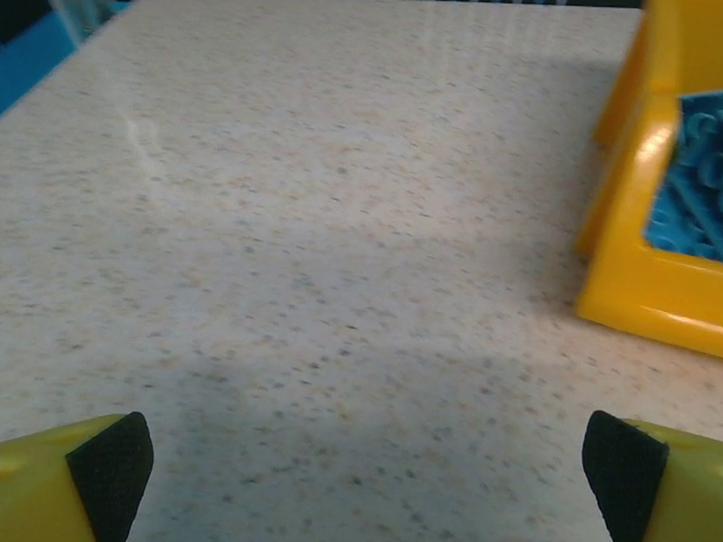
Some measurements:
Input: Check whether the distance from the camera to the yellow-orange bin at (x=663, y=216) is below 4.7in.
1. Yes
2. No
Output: 2
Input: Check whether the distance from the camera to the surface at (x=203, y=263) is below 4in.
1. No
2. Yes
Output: 1
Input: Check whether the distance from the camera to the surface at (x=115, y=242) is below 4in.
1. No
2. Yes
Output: 1
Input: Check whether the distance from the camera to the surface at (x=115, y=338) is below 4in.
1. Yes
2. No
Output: 2
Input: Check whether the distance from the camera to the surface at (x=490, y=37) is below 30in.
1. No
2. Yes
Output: 2
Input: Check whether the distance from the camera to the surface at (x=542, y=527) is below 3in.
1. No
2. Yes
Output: 1
